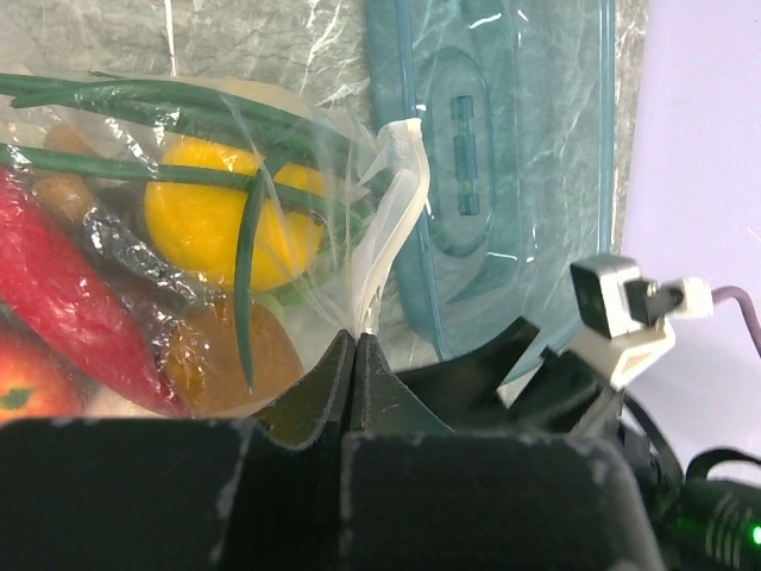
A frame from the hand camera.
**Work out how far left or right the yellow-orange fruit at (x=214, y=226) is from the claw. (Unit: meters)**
0.081 m left, roughly.

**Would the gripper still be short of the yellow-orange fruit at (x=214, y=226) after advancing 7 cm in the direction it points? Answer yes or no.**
yes

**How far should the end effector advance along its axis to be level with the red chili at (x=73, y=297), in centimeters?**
The red chili at (x=73, y=297) is 4.8 cm ahead.

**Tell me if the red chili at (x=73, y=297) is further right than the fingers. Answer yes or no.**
no

